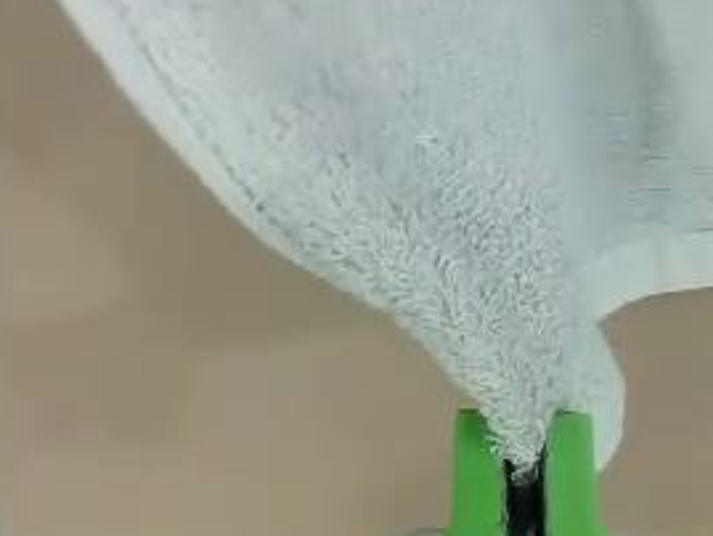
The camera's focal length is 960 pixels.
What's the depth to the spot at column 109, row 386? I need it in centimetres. The camera is 30.9 centimetres from the spot at column 109, row 386.
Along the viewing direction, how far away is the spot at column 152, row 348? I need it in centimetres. The depth is 30.2 centimetres.
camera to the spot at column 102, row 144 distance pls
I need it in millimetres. 278 millimetres from the camera.
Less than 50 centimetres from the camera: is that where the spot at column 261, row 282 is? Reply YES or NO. YES.
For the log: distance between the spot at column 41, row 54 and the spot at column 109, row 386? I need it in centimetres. Looks like 10.8 centimetres.
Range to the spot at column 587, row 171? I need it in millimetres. 259 millimetres or so.
